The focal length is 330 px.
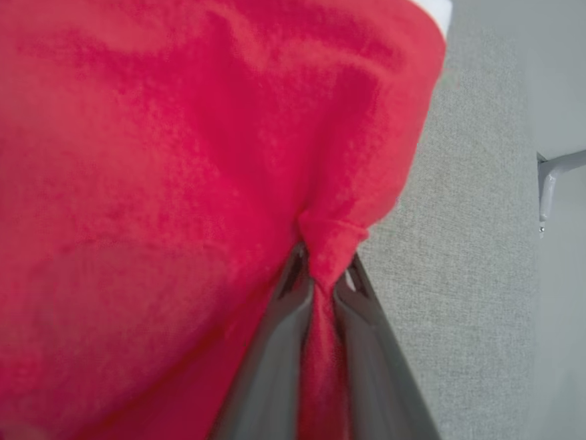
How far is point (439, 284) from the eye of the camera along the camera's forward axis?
0.176 meters

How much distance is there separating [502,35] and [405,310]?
24.3cm

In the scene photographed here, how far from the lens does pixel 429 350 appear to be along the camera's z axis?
16.7cm

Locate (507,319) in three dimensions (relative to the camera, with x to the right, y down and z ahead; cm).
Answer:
(13.6, 6.3, 19.9)

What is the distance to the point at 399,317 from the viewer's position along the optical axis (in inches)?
6.34

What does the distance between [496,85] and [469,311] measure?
0.167 m

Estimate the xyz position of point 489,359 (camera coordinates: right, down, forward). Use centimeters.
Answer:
(11.7, 8.3, 18.7)

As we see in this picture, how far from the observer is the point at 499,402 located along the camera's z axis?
18.6 centimetres

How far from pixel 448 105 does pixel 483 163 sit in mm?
46

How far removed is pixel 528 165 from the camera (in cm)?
23.8

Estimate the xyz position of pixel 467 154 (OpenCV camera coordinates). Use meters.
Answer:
(0.111, -0.042, 0.203)

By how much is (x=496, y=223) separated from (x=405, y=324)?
10.1 cm

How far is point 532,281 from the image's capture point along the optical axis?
21.7 cm

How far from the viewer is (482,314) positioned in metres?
0.190

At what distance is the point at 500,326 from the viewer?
19.6cm

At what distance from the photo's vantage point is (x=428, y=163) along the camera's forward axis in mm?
184
